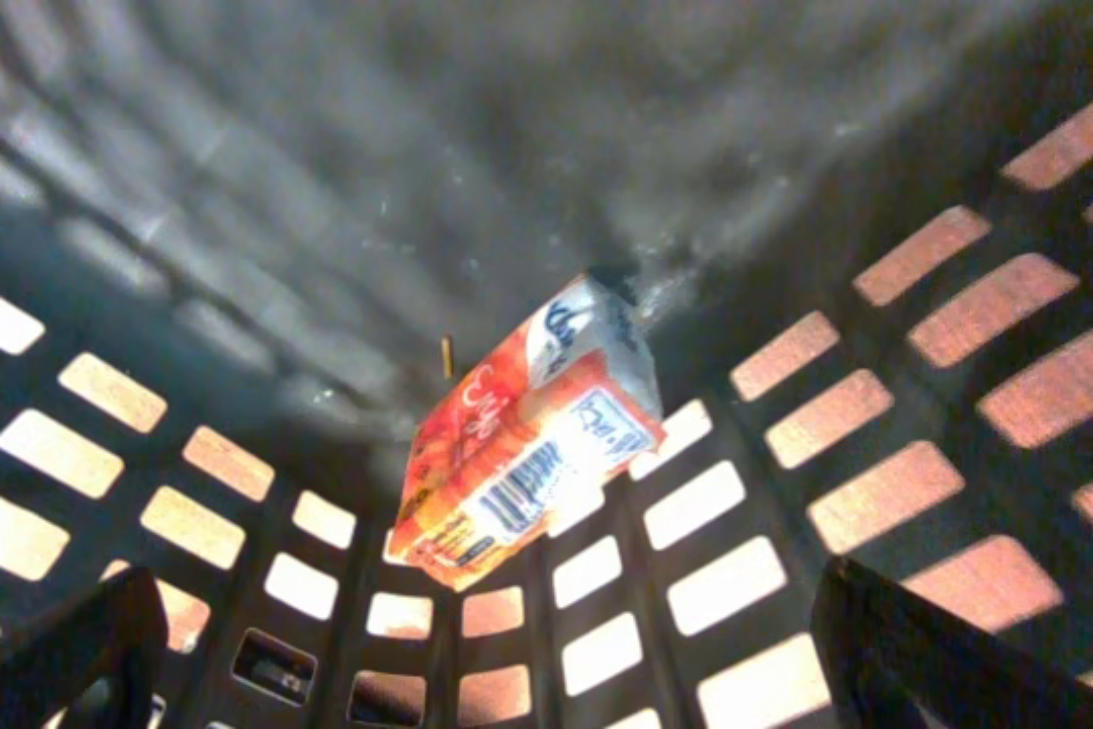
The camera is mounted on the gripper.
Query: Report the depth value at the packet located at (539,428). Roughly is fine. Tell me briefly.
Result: 15 cm, roughly.
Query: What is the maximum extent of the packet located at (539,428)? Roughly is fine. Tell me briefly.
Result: About 8 cm.
